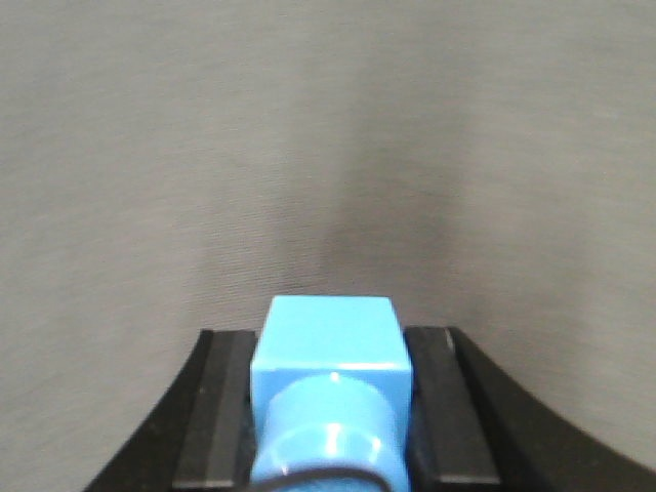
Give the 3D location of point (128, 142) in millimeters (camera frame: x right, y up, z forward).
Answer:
(-96, 42, 246)

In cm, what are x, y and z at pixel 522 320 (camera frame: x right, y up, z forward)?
(8.4, -3.9, 22.2)

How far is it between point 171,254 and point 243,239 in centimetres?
3.4

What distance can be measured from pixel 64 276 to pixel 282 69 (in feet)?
0.47

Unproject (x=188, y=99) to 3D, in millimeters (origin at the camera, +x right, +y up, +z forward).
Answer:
(-68, 64, 250)

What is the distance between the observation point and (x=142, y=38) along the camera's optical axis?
0.26 m

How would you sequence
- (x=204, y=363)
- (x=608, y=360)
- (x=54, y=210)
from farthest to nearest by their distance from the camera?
(x=54, y=210) → (x=608, y=360) → (x=204, y=363)

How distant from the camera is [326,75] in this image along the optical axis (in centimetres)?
25.0

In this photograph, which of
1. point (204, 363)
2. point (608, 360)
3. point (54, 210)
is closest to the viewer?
point (204, 363)

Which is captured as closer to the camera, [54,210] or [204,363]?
[204,363]

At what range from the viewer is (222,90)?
0.820 feet

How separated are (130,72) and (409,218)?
0.15 m

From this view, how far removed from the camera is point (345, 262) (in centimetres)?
23.0

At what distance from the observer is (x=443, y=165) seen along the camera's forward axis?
0.24m

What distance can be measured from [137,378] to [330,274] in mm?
96

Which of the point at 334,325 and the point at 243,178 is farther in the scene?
the point at 243,178

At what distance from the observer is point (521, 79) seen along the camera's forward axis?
245mm

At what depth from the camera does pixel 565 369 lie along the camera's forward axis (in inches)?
8.54

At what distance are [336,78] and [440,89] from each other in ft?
0.17

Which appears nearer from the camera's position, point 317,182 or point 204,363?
point 204,363

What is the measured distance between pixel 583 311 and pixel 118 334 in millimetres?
205

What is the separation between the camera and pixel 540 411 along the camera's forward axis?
0.267ft

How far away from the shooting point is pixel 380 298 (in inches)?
4.48
